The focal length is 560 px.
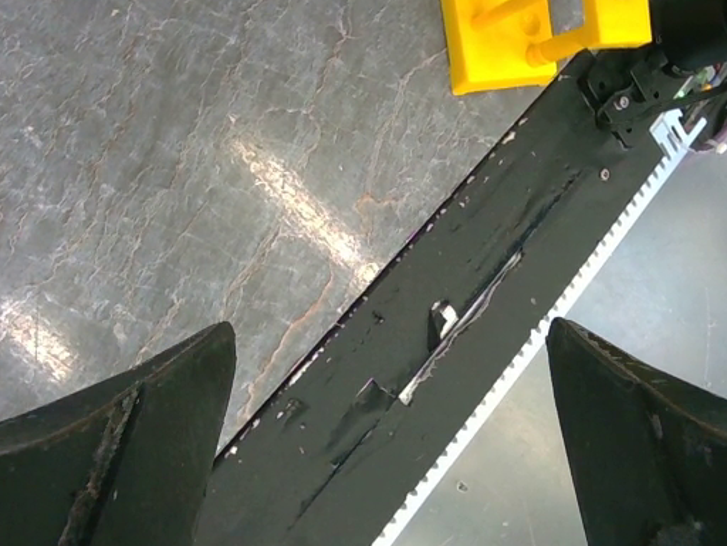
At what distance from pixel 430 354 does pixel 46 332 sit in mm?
216

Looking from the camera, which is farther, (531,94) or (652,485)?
(531,94)

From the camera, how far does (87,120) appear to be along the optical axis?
0.913 feet

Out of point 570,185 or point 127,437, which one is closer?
point 127,437

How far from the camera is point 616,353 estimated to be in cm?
11.3

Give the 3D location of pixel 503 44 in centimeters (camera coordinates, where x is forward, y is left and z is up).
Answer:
(33.6, -8.6, 14.1)

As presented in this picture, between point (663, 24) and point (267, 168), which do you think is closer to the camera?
point (267, 168)

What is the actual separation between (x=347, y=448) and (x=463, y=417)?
0.276ft

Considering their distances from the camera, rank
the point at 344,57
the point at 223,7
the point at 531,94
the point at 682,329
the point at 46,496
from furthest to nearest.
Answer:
1. the point at 682,329
2. the point at 531,94
3. the point at 344,57
4. the point at 223,7
5. the point at 46,496

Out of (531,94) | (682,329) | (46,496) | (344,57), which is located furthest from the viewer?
(682,329)

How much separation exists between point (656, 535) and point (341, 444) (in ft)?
0.892

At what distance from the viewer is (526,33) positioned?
338 mm

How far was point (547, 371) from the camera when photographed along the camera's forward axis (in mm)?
401

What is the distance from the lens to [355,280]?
34.0 centimetres

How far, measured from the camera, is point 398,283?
0.350 m

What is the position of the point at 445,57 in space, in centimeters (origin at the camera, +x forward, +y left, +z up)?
(35.0, -5.2, 13.8)

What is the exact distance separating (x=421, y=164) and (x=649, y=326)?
0.242 m

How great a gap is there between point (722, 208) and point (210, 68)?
42.9cm

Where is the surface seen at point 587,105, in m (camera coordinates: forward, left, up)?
(0.396, -0.164, 0.123)

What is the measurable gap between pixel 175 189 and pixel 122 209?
2.7cm

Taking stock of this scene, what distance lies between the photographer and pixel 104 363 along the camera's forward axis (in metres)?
0.291

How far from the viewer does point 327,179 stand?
1.075ft

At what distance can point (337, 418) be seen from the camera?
341 millimetres
